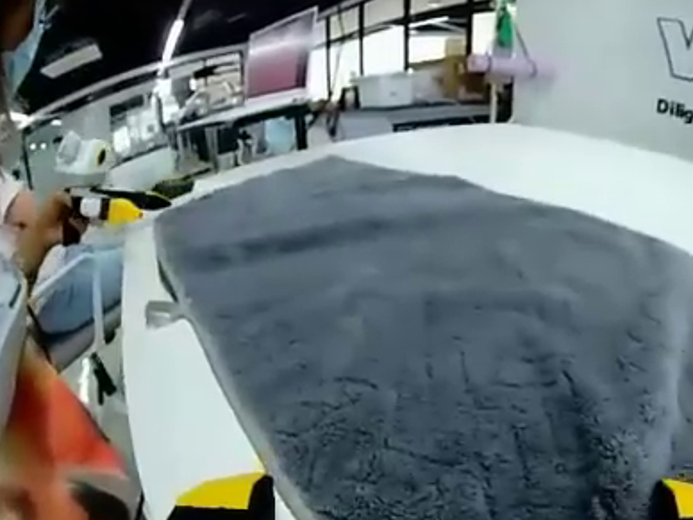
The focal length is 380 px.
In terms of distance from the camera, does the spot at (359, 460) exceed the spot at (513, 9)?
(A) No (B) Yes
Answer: (A) No
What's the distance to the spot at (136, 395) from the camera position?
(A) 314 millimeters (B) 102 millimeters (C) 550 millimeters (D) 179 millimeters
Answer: (D) 179 millimeters
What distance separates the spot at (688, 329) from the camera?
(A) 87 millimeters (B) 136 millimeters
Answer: (B) 136 millimeters
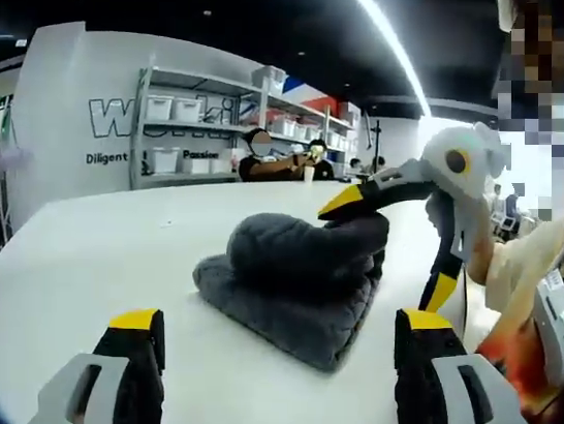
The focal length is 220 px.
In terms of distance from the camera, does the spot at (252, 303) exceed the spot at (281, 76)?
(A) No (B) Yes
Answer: (A) No
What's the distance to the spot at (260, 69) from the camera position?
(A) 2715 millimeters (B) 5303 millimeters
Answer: (A) 2715 millimeters
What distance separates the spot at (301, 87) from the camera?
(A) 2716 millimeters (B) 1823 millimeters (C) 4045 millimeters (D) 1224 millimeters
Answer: (C) 4045 millimeters
